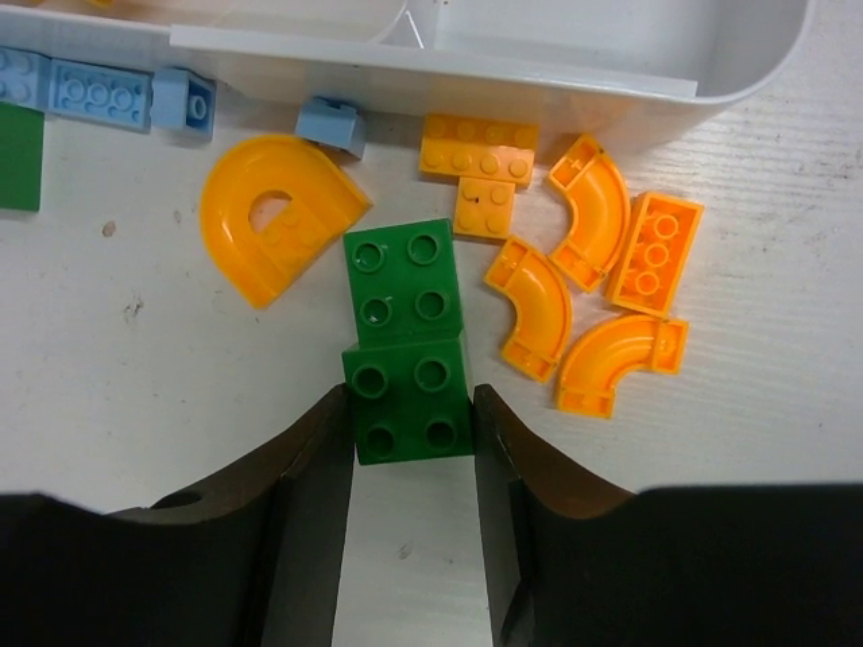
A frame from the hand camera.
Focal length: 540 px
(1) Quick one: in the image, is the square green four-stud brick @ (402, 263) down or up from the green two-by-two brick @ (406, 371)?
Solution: up
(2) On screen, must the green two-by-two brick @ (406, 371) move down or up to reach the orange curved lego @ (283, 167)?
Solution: up
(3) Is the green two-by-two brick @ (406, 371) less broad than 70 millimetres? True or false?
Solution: true
